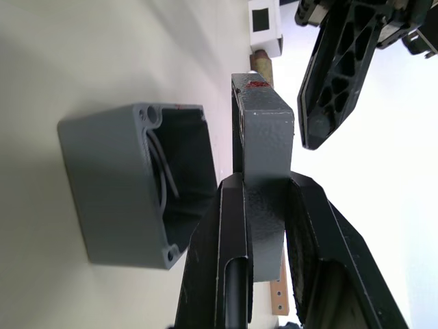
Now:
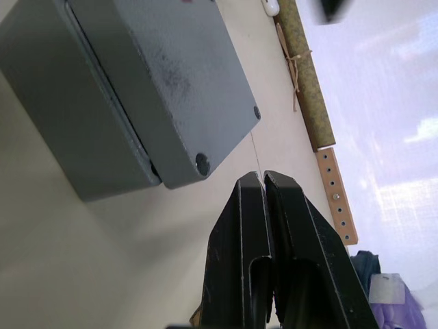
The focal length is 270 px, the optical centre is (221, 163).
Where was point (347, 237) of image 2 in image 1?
[280, 307]
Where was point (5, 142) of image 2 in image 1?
[47, 203]
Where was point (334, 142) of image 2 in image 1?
hidden
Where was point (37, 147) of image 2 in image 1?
[67, 209]
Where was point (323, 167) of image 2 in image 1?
hidden
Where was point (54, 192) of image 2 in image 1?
[70, 250]
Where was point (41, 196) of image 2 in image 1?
[60, 254]
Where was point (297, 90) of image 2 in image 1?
hidden
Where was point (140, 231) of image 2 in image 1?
[125, 292]
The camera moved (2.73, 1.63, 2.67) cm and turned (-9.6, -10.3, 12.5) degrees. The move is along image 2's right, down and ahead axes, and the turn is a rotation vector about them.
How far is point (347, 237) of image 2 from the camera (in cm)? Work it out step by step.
In image 1: (280, 307)
Lens distortion: small
With the camera's turn undone = (280, 307) rotated by (9.6, 10.3, -12.5) degrees = (353, 240)
Parallax in x = 353 - 347 = 6 px, too small to triangulate
Depth by eye: about 55.6 cm
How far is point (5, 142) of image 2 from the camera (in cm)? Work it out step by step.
In image 1: (47, 203)
Lens distortion: small
With the camera's turn undone = (47, 203) rotated by (9.6, 10.3, -12.5) degrees = (118, 184)
Parallax in x = 118 - 5 = 113 px
Pixels from centre = 118 - 221 = -103 px
Depth = (focal length * move right - pixels from centre * move ahead) / parallax = (270 * 2.73 - (-103) * 2.67) / 113 = (737.1 - (-275.01)) / 113 = 1012.11 / 113 = 9.0 cm
